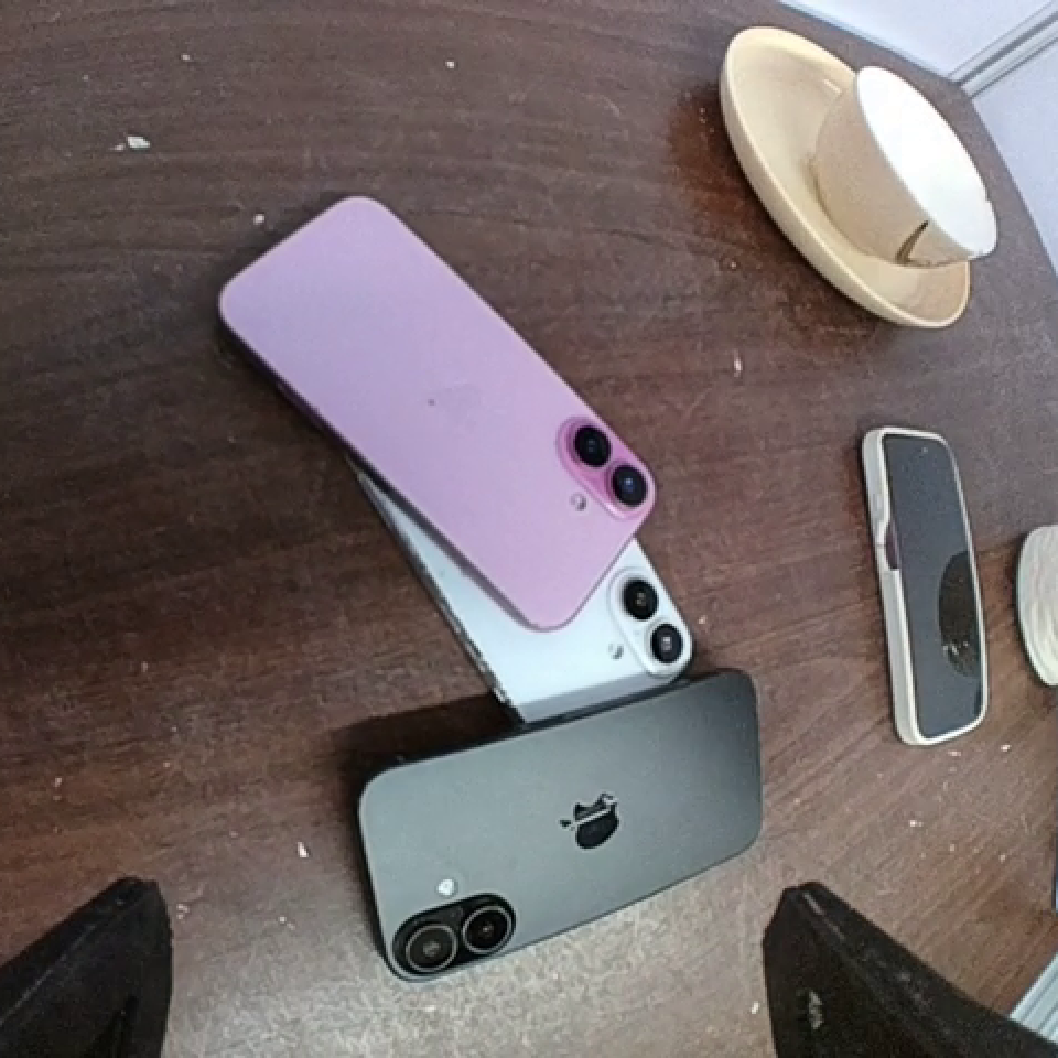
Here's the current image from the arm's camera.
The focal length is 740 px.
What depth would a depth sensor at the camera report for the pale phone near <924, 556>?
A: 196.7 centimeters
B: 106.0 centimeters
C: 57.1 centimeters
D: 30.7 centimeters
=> D: 30.7 centimeters
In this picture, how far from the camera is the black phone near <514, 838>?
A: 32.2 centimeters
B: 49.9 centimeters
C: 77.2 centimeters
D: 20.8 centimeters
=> D: 20.8 centimeters
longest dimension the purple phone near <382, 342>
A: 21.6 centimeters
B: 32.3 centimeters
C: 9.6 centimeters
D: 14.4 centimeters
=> D: 14.4 centimeters
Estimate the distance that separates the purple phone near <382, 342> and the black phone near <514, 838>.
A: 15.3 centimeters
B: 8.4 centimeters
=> A: 15.3 centimeters
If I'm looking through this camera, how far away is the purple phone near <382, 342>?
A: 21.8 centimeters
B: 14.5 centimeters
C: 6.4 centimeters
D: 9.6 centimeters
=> A: 21.8 centimeters
